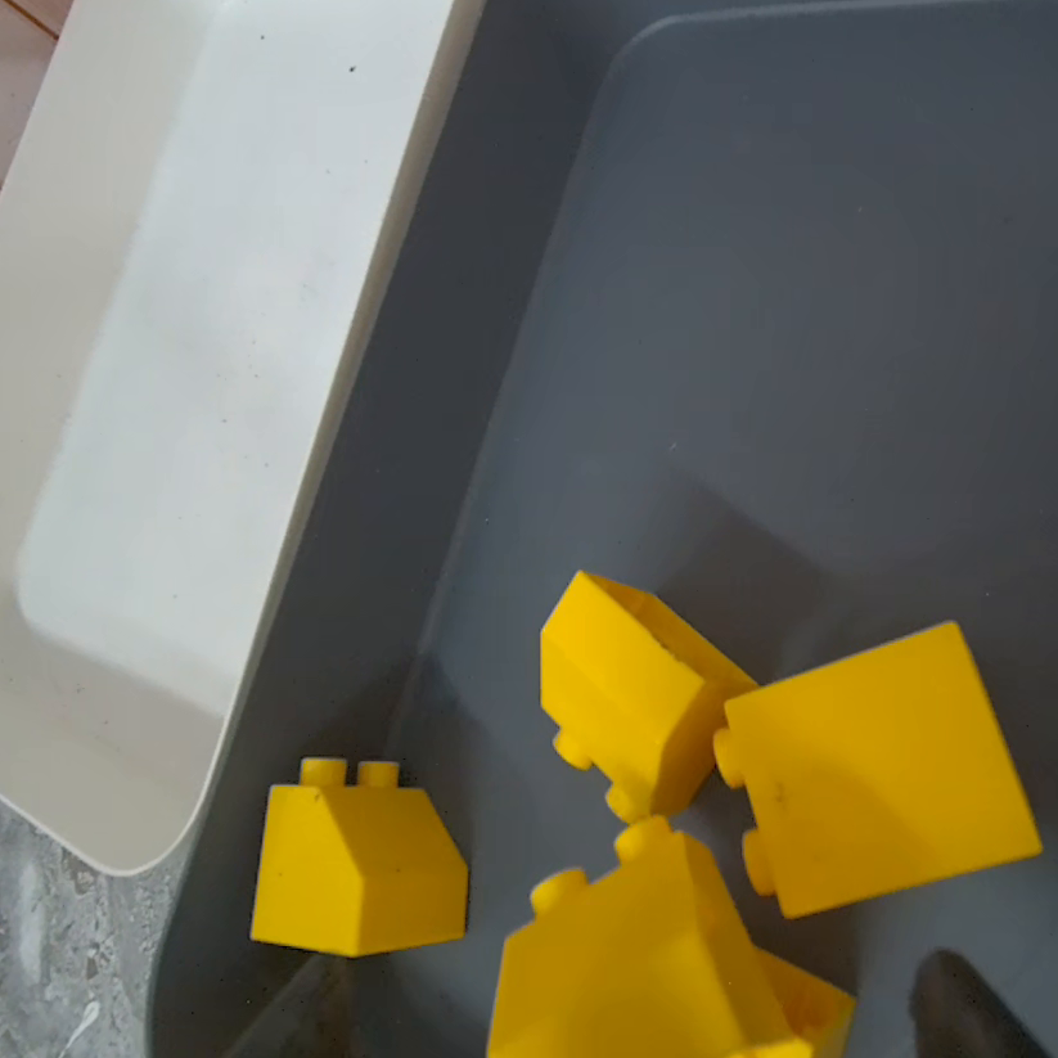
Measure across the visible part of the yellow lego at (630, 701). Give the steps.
Physical size ≈ 3.9 cm
Edges: (544, 628), (710, 769)
Size in pixels = √((710 - 544)² + (769 - 628)²) = 218 px
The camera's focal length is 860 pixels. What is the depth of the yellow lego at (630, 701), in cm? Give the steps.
Depth = focal length · physical size / size in pixels = 860 · 3.9 / 218 = 15.4 cm
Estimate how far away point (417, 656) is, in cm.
21.5
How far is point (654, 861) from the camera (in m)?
0.13
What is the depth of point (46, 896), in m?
0.26
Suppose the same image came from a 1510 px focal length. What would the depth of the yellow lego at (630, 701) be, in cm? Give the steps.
Depth = focal length · physical size / size in pixels = 1510 · 3.9 / 218 = 27.0 cm
